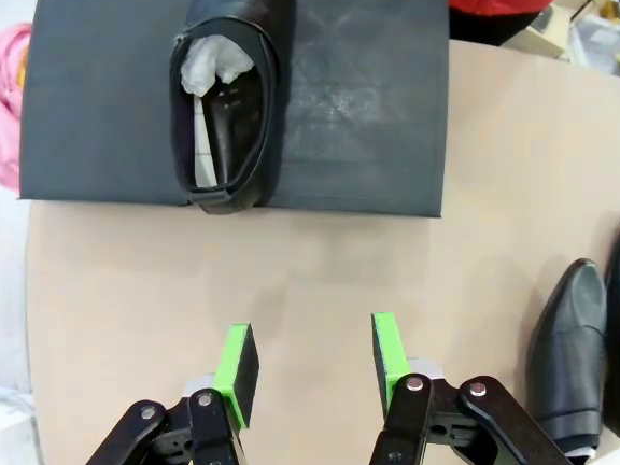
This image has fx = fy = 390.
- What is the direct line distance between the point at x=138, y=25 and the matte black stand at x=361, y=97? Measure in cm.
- About 22.2 cm, straight-line.
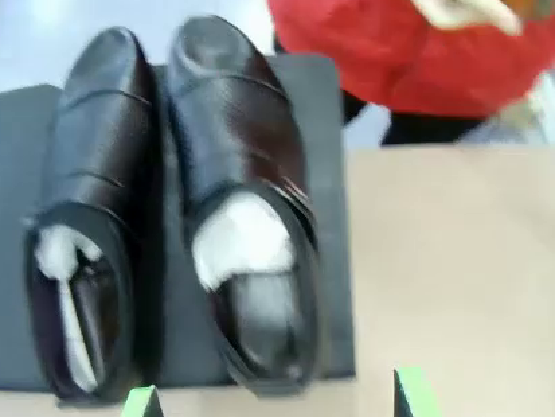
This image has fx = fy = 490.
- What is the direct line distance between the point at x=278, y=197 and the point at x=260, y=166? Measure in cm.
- About 2.2 cm, straight-line.
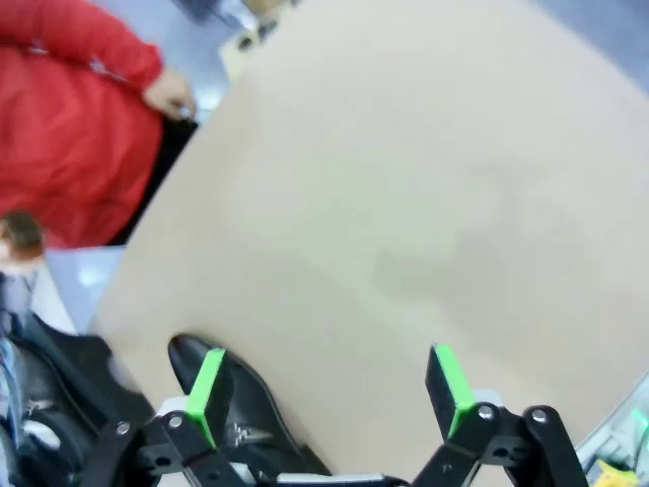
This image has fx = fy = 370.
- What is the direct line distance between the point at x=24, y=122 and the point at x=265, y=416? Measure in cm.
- About 57.2 cm, straight-line.
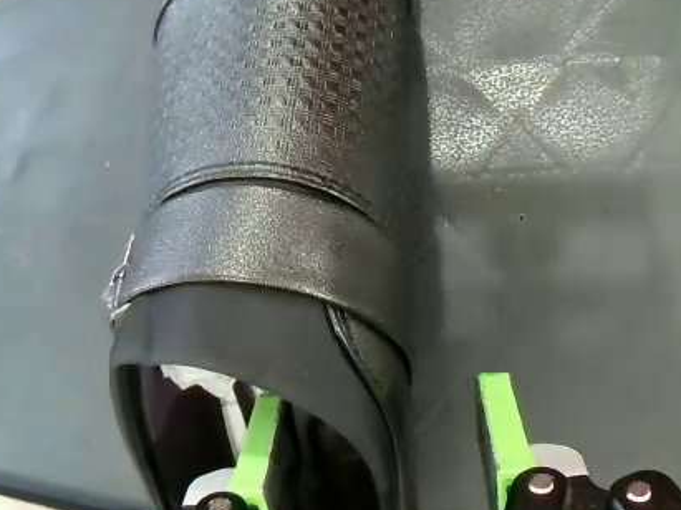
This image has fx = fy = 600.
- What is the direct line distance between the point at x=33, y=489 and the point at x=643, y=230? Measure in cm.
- About 31.2 cm, straight-line.
